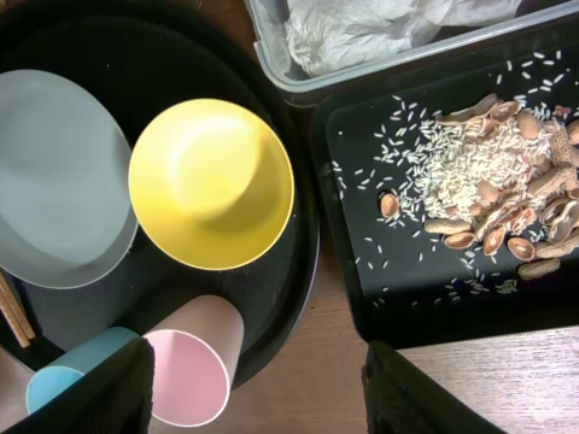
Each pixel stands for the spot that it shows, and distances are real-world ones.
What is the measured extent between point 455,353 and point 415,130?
0.184m

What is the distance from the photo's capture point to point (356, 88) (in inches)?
11.23

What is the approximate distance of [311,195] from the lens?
0.304 metres

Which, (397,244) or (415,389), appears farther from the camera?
(397,244)

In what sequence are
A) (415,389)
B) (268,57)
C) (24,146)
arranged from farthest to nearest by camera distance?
(24,146)
(268,57)
(415,389)

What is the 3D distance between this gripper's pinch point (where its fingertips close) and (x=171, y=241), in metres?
0.223

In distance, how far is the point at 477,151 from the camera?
0.941 feet

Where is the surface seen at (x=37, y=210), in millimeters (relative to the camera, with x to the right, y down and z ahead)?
(-234, -6, 344)

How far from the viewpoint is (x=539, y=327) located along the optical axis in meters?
0.276

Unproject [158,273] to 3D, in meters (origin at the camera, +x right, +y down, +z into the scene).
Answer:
(-0.118, 0.050, 0.343)

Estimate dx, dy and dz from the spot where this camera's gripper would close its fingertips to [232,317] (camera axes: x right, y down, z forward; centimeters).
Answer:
(-4.0, 5.0, 23.0)

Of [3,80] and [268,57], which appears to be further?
[3,80]

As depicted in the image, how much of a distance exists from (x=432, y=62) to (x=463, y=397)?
0.880 feet

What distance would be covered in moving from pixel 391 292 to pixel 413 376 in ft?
0.840

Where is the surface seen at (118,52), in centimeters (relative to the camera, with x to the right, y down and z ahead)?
(-13.7, -13.3, 30.3)

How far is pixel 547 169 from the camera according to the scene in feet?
0.935

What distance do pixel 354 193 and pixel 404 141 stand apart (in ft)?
0.172

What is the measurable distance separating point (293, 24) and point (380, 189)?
133mm

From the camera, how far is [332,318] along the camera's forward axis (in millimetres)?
336

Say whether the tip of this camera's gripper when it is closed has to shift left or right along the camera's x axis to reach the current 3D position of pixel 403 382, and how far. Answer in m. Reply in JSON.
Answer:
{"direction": "right", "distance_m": 0.029}

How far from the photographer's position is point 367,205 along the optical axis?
1.012ft

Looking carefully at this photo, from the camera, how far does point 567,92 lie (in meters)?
0.276

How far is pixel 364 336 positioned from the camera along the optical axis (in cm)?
30.1

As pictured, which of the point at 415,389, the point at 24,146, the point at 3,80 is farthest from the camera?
the point at 24,146

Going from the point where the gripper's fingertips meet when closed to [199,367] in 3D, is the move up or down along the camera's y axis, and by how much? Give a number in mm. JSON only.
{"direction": "down", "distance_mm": 84}

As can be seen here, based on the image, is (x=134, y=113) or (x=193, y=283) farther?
(x=193, y=283)

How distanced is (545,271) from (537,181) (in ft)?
0.225
